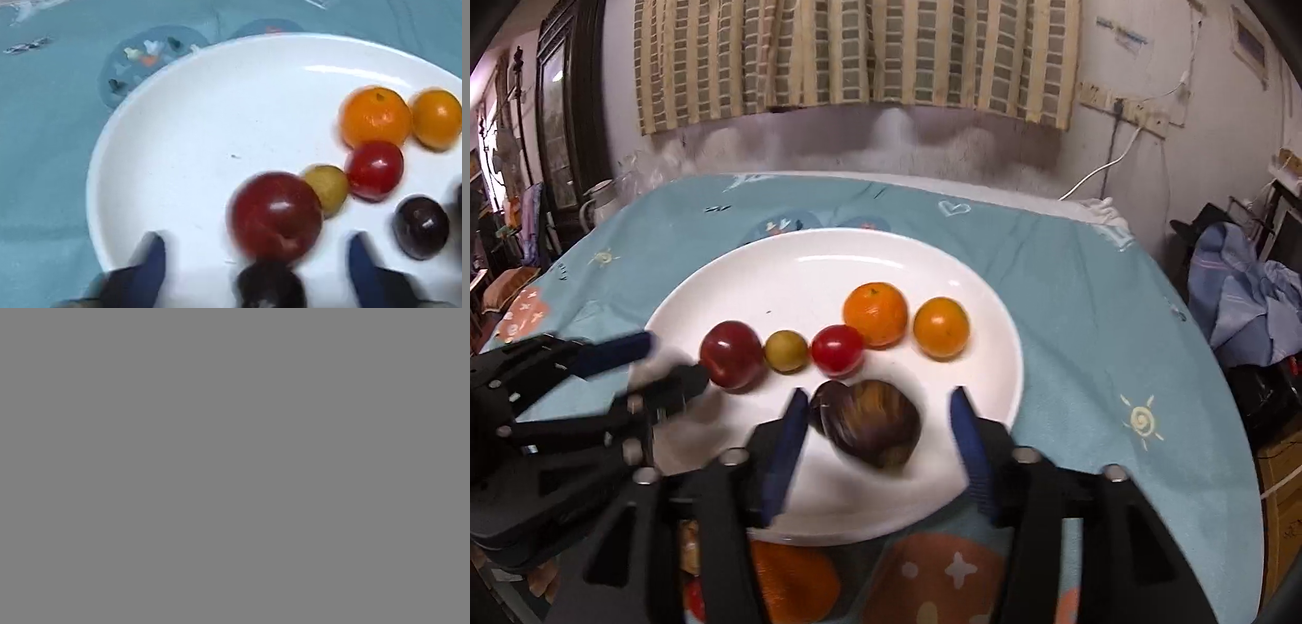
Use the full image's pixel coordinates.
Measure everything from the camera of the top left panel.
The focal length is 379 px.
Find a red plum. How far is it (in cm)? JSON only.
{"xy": [275, 218], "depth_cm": 14.8}
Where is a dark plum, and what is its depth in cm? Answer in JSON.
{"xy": [270, 299], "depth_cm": 13.0}
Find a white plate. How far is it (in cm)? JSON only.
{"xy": [109, 144], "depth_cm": 18.7}
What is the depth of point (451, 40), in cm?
34.6
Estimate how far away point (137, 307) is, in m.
0.09
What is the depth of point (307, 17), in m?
0.38
